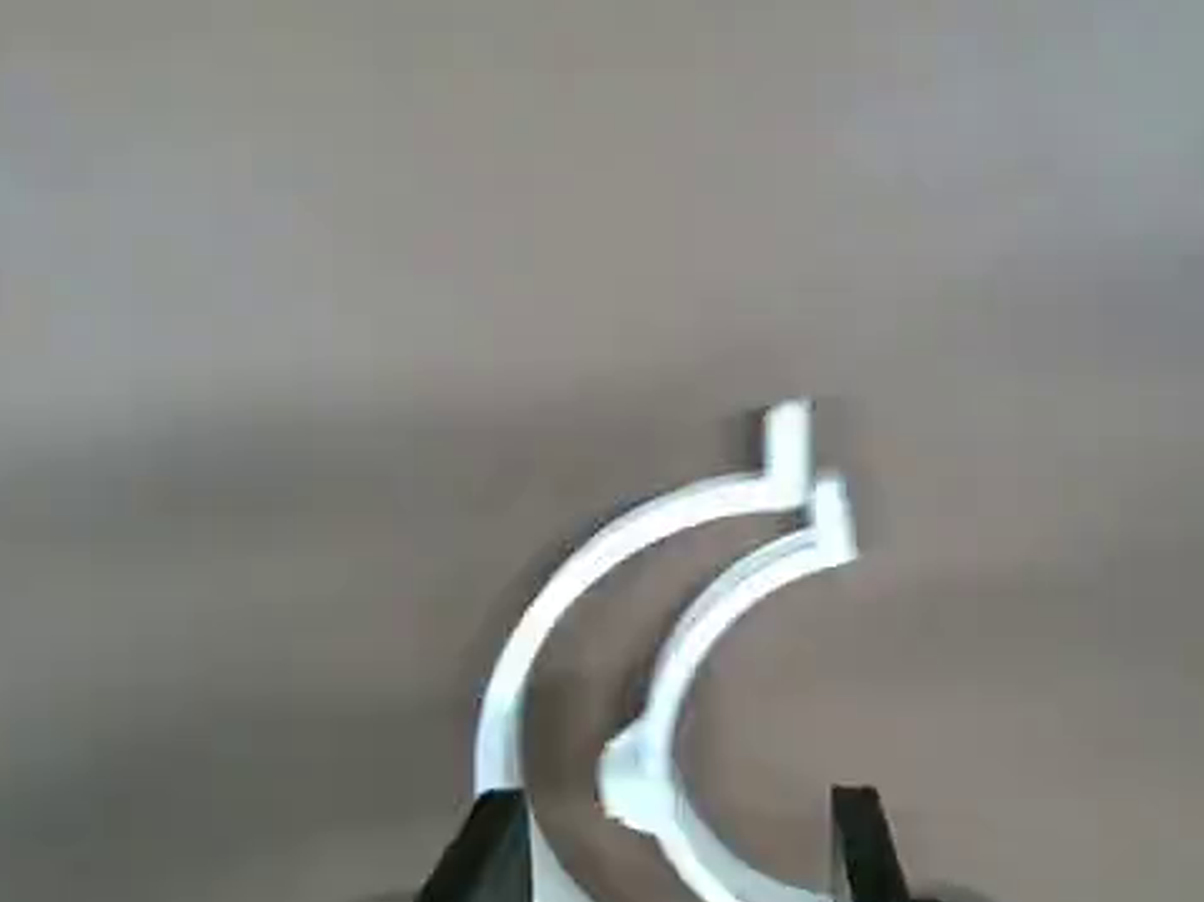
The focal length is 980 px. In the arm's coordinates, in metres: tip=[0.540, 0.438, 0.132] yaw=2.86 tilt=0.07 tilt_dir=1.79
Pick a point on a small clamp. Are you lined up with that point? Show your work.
Small clamp: pixel (714, 605)
Spot straight below the gripper: (695, 610)
Offset right in the picture ≈ 0.006 m
Offset up in the picture ≈ 0.002 m
Picture right, in the arm's axes = (cos(yaw), sin(yaw)) = (cos(2.86), sin(2.86)) = (-0.961, 0.278)
Picture up, in the arm's axes = (-sin(yaw), cos(yaw)) = (-0.278, -0.961)
Move = offset right * picture right + offset up * picture up = 0.006 * (-0.961, 0.278) + 0.002 * (-0.278, -0.961) = (-0.006, 0.000) m
Target = tip + move = (0.540, 0.438) + (-0.006, 0.000) = (0.534, 0.438) m
Length of the move = sqrt((-0.006)^2 + 0.000^2) = 0.006 m
Lined up (within 0.02 m)? 0.006 < 0.02, so yes
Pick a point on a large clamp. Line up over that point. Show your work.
Large clamp: pixel (520, 651)
Spot straight below the gripper: (695, 610)
Offset right in the picture ≈ -0.046 m
Offset up in the picture ≈ -0.009 m
Picture right, in the arm's axes = (cos(yaw), sin(yaw)) = (cos(2.86), sin(2.86)) = (-0.961, 0.278)
Picture up, in the arm's axes = (-sin(yaw), cos(yaw)) = (-0.278, -0.961)
Move = offset right * picture right + offset up * picture up = -0.046 * (-0.961, 0.278) + (-0.009) * (-0.278, -0.961) = (0.047, -0.004) m
Target = tip + move = (0.540, 0.438) + (0.047, -0.004) = (0.587, 0.434) m
Length of the move = sqrt(0.047^2 + (-0.004)^2) = 0.047 m
Already lined up (within 0.02 m)? 0.047 >= 0.02, so no
